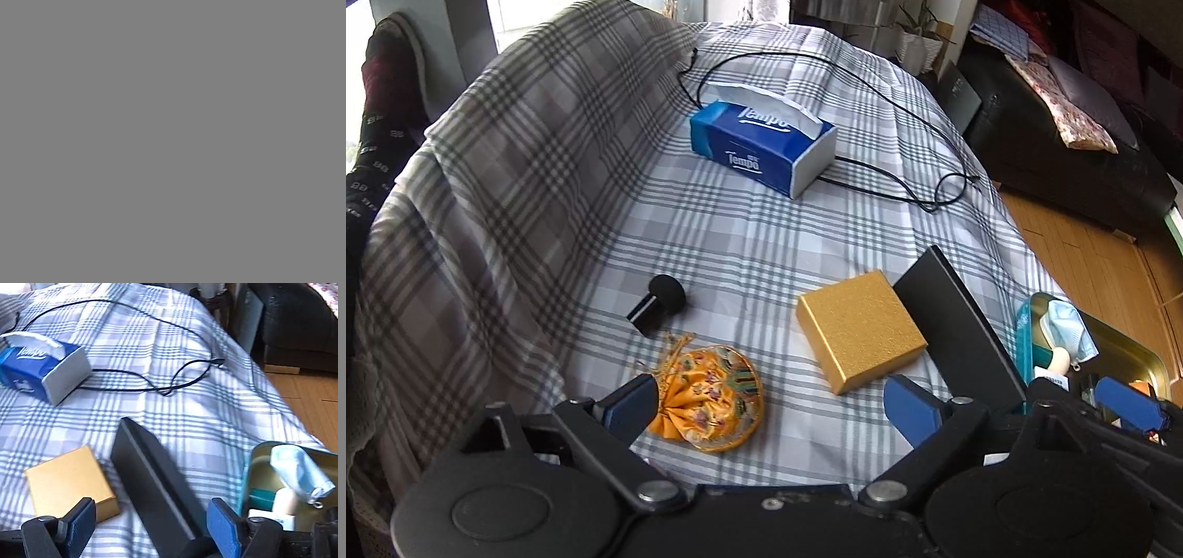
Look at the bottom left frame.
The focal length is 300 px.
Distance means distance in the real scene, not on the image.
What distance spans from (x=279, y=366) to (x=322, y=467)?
90.5cm

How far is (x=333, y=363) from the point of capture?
1.139 m

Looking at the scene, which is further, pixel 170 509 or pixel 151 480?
pixel 151 480

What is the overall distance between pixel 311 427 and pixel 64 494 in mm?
919

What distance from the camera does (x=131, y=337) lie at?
61.9 cm

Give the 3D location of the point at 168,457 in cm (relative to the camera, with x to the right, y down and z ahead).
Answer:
(-0.1, 4.3, 35.3)

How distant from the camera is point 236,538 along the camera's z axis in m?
0.093

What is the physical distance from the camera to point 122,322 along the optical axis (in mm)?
673

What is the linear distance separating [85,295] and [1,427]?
1.492 feet

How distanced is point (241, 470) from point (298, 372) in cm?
97.8

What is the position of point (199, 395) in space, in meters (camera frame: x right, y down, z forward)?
(0.048, -0.038, 0.478)

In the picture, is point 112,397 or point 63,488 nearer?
point 63,488

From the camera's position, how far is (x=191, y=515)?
25.3cm

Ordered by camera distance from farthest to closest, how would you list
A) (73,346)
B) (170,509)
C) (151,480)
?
(73,346) > (151,480) > (170,509)

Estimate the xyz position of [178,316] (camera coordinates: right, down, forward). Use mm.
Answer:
(24, -246, 699)

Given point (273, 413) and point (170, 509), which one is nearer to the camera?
point (170, 509)

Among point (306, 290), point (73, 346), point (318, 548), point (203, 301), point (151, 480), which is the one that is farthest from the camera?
point (203, 301)

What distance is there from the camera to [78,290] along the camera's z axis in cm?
77.2

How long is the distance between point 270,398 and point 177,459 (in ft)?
0.973

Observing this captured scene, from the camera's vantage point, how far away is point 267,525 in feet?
0.292

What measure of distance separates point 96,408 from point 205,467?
7.57 inches

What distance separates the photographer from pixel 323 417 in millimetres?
1023

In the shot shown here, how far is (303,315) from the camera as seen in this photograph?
3.262 ft
